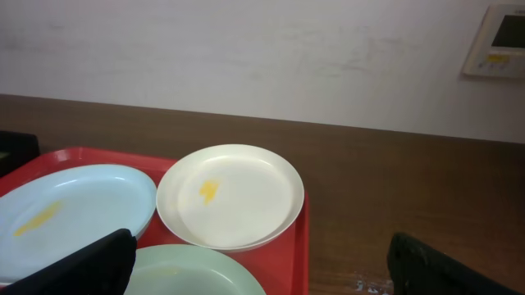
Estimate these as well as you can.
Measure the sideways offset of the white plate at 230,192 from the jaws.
4.1 centimeters to the left
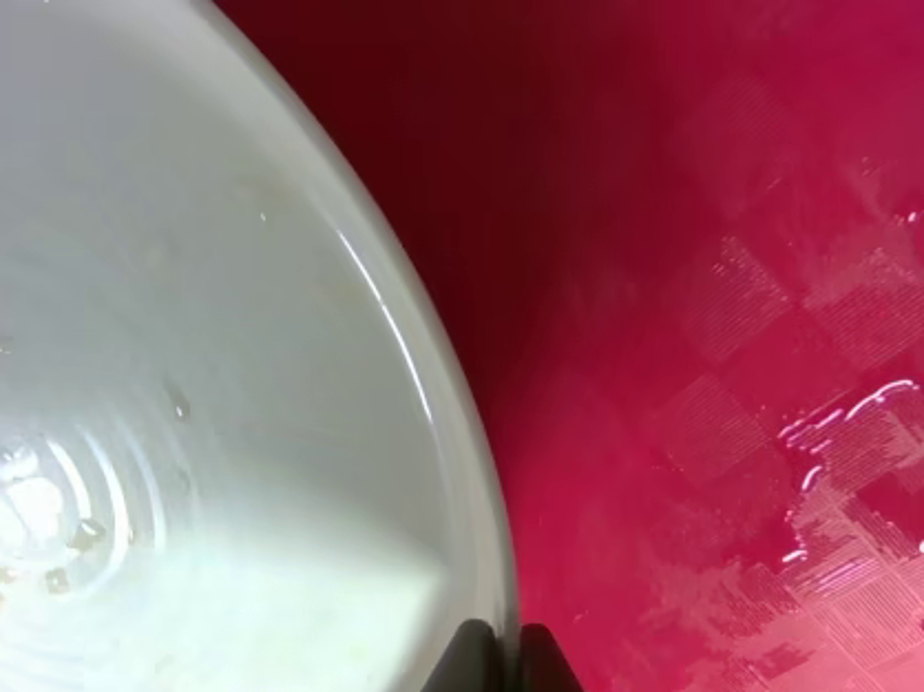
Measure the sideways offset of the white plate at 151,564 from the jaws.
5.6 centimeters to the left
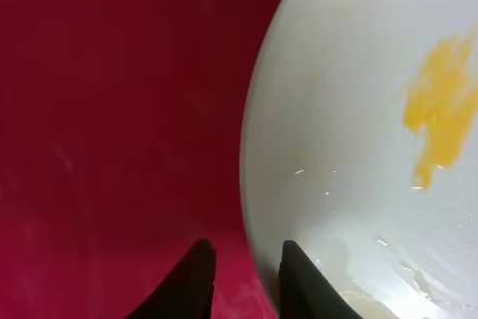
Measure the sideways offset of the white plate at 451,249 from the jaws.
7.2 centimeters to the right
